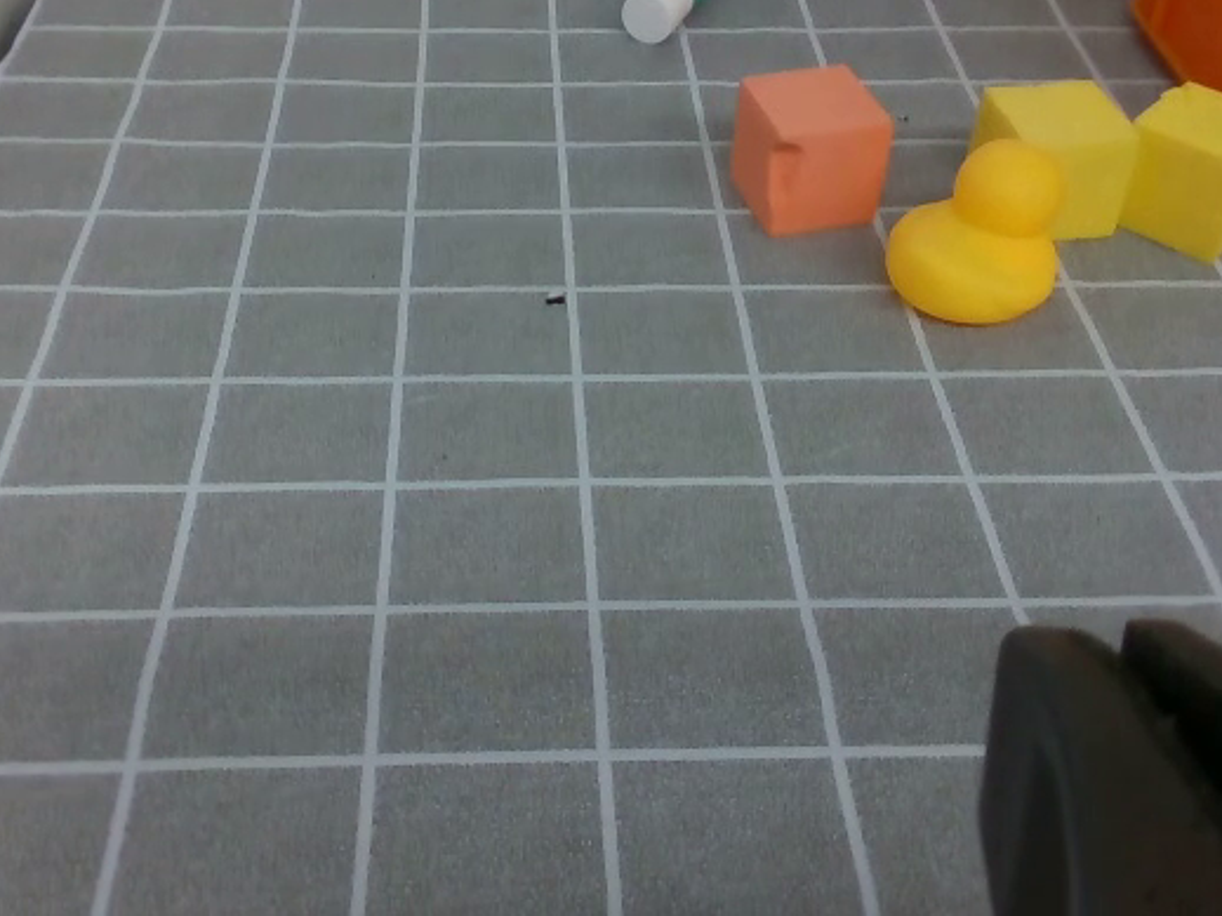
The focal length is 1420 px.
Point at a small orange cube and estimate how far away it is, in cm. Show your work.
Location: (815, 137)
Edge pixels: (730, 160), (891, 140)
Apparent size = √((891 − 730)² + (160 − 140)²) = 162 px
Real size ≈ 5.3 cm
Distance = focal length × real size ÷ apparent size = 1420 × 5.3 ÷ 162 = 46.5 cm
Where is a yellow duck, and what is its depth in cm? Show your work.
Location: (971, 257)
Edge pixels: (919, 309), (1062, 176)
Apparent size = √((1062 − 919)² + (309 − 176)²) = 195 px
Real size ≈ 5.3 cm
Distance = focal length × real size ÷ apparent size = 1420 × 5.3 ÷ 195 = 38.6 cm
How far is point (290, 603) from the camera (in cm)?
33.8
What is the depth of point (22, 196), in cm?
46.2
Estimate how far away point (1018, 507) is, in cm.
36.1
